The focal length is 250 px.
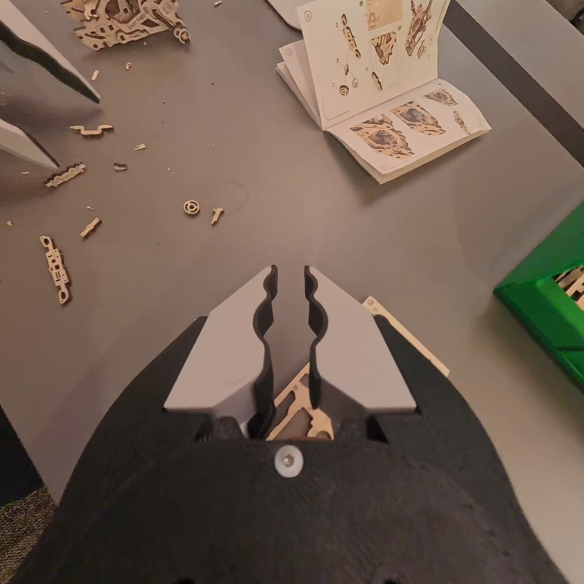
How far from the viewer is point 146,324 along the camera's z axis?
186mm

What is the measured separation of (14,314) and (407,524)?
259mm

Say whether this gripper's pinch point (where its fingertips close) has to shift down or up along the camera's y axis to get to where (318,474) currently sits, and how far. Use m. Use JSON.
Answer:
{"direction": "down", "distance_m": 0.050}

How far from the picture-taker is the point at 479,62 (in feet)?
0.983

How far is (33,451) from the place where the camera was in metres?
0.159

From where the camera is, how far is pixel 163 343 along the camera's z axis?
0.605ft

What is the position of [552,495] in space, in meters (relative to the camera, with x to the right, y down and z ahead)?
(0.205, 0.159, 0.192)

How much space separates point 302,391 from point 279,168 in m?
0.198

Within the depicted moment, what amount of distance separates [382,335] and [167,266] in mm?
177

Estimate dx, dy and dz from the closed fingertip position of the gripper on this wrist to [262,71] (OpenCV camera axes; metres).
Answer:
(-0.031, -0.216, 0.104)

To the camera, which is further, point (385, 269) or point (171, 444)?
point (385, 269)

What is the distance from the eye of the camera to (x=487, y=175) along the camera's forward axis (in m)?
0.260

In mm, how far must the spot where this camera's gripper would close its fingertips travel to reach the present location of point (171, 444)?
112

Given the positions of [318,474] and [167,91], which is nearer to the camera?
[318,474]

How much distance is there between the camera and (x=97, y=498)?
1.86 inches

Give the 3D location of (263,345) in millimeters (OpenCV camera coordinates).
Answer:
(-9, 18, 81)

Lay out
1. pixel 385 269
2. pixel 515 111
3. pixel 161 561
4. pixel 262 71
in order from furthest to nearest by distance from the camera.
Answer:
1. pixel 515 111
2. pixel 262 71
3. pixel 385 269
4. pixel 161 561

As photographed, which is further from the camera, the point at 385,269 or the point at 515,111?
the point at 515,111

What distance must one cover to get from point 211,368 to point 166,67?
315 mm

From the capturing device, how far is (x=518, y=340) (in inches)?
8.66

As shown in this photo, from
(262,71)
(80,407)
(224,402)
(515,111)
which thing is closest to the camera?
(224,402)

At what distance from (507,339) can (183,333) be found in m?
0.268

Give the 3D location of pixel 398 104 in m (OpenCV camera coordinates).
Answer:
(0.111, -0.196, 0.256)

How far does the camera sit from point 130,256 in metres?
0.196

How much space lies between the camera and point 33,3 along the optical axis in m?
0.240

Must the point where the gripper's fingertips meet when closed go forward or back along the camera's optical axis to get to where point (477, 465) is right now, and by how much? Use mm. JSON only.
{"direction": "back", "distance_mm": 100}

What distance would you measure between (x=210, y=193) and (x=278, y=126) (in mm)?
100
